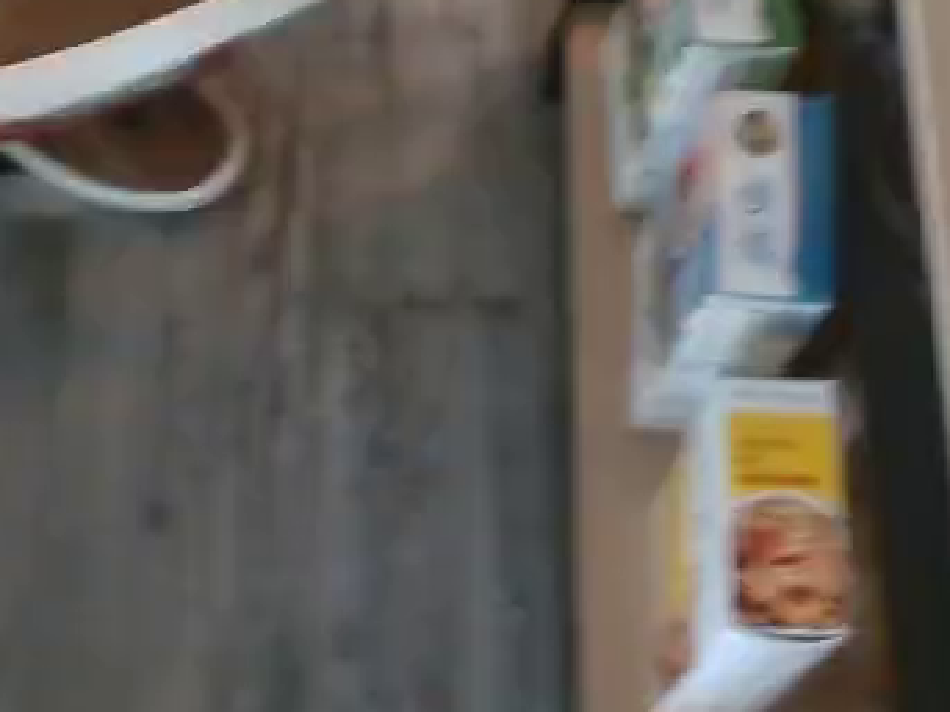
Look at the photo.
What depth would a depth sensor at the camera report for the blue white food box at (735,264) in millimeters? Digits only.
893
